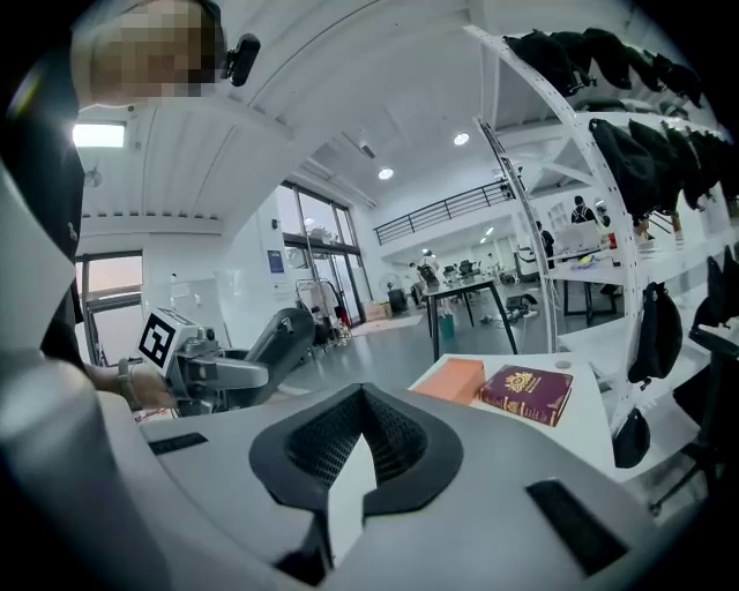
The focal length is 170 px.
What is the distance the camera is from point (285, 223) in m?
3.869

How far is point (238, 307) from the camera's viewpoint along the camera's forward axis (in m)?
2.499

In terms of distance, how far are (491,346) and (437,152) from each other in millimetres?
5448

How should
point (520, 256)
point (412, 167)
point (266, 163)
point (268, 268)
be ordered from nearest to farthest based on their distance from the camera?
1. point (266, 163)
2. point (268, 268)
3. point (520, 256)
4. point (412, 167)

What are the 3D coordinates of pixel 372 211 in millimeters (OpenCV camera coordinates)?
(164, -2965, 5823)

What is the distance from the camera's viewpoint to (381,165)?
4.518 metres

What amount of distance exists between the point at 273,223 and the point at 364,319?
3525 mm

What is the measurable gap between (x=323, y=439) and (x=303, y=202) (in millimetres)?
5440

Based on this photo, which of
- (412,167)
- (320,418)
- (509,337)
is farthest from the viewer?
(412,167)

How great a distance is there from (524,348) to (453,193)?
16.876 feet

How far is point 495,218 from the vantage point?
4179 mm

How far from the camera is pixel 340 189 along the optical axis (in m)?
5.022

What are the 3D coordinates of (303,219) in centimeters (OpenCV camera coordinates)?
(-172.3, -201.6, 428.0)

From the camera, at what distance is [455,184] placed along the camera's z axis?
15.041 ft

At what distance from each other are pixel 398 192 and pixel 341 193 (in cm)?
194.8

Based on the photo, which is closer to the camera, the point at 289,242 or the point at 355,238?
the point at 289,242

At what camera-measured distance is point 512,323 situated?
6.195ft

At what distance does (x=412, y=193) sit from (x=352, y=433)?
20.785 feet

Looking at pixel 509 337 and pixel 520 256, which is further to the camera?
pixel 520 256

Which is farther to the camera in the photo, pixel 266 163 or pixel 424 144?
pixel 424 144

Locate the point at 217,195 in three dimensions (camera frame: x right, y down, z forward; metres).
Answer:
(-1.944, -1.294, 1.653)

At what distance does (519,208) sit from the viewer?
3856 millimetres

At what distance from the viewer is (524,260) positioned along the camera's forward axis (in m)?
3.740
